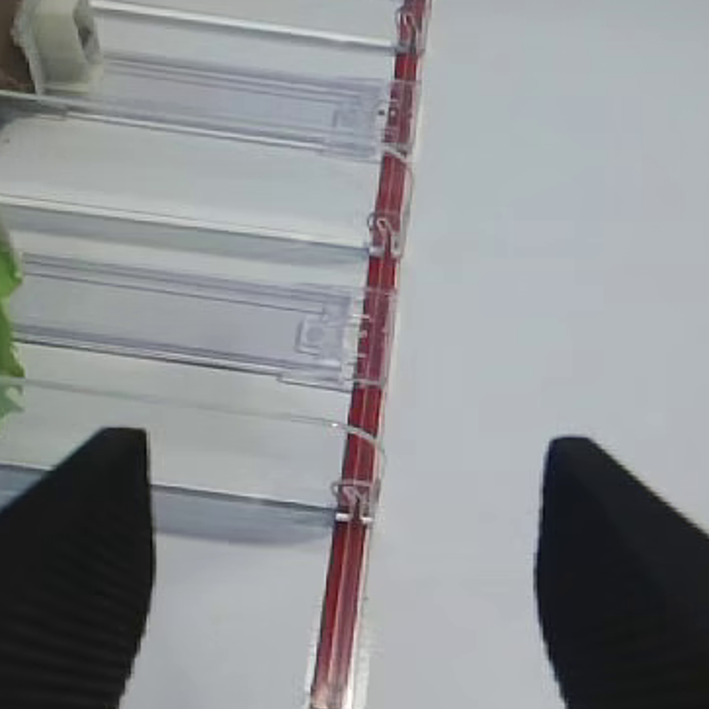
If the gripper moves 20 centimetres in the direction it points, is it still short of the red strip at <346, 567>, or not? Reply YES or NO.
NO

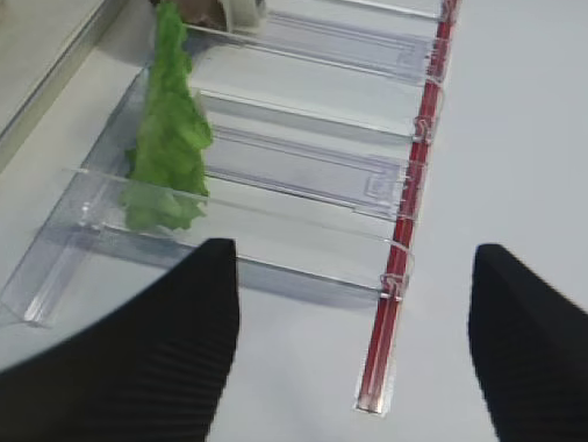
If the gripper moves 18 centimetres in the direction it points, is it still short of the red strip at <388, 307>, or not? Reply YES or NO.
NO

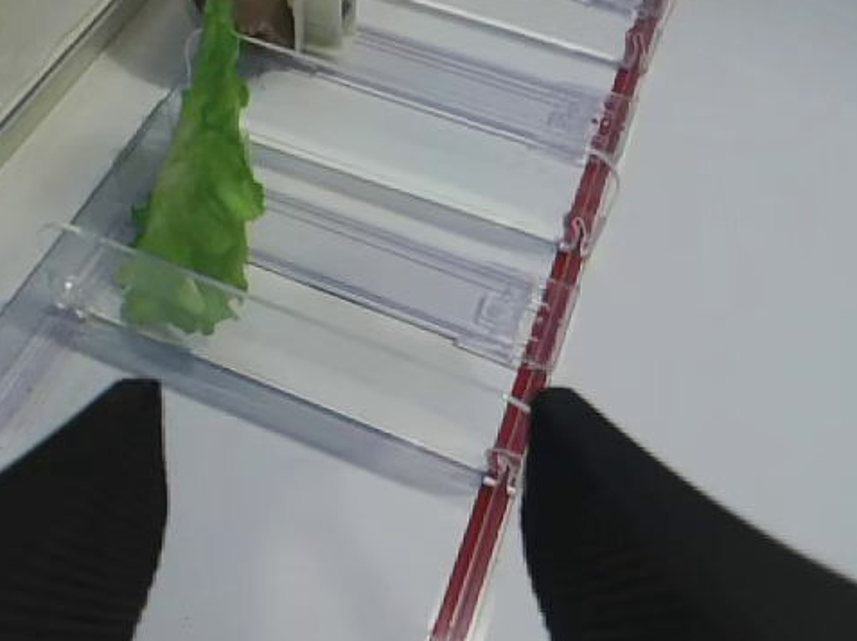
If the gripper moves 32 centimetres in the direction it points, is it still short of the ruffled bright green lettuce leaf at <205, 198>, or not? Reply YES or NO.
NO

